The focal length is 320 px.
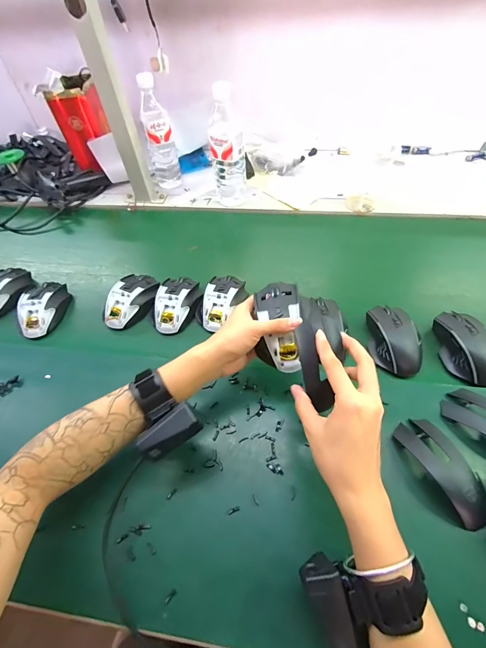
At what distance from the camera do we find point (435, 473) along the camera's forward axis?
35.3 cm

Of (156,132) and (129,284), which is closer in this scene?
(129,284)

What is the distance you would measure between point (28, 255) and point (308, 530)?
74.1 centimetres

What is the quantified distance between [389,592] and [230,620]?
0.511 ft

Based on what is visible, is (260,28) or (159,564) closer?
(159,564)

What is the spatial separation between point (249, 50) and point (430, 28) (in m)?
0.379

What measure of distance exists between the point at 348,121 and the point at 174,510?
925 mm

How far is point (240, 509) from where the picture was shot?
1.182 feet

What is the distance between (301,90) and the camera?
0.778 m

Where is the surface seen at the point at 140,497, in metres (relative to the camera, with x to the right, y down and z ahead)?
(-0.120, 0.204, 0.372)

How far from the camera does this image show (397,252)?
2.549ft

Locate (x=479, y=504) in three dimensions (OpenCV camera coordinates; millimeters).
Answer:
(254, 193, 339)

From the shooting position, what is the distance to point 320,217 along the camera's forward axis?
0.839m

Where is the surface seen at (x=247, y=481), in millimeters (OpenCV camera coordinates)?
(5, 188, 377)

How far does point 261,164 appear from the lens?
2.586 ft

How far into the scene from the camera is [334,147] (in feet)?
2.791

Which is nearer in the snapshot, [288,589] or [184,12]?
[288,589]

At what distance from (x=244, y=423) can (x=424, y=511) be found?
0.735ft

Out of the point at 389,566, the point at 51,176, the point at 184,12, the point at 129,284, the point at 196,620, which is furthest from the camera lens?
the point at 51,176

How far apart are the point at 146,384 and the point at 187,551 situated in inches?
7.20

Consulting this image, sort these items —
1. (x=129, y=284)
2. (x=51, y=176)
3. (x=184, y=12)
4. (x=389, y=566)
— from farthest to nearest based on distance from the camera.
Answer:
(x=51, y=176)
(x=184, y=12)
(x=129, y=284)
(x=389, y=566)

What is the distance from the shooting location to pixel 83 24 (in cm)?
50.2

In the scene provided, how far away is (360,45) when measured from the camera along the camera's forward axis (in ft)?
2.295
